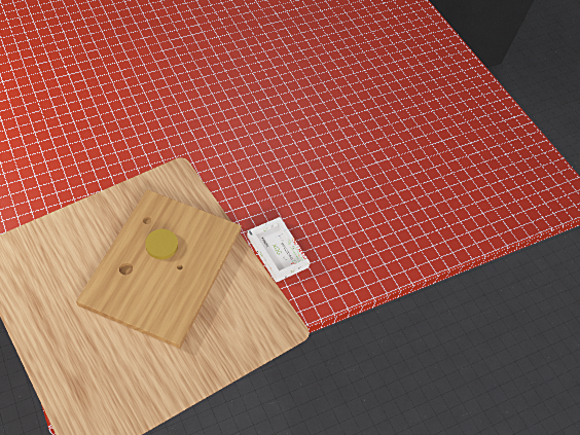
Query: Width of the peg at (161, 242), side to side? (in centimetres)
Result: 4.5
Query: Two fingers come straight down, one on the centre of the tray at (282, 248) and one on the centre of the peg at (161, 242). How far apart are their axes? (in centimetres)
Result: 16.3
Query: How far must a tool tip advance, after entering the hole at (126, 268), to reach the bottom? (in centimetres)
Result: 0.6
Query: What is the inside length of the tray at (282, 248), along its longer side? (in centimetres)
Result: 7.0
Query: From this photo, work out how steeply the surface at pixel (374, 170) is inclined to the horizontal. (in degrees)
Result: 0
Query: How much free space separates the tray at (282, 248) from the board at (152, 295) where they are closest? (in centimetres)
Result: 1.2
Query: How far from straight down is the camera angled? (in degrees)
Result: 35
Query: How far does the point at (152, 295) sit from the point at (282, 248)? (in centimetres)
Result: 19.5
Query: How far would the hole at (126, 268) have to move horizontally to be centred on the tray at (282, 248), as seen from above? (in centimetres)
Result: 21.3
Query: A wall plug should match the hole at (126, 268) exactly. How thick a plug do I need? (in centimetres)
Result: 1.8
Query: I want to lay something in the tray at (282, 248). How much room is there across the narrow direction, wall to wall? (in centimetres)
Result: 3.8
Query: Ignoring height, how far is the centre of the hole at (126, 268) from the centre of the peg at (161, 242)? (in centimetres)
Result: 6.0
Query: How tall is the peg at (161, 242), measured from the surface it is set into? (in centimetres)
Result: 0.8
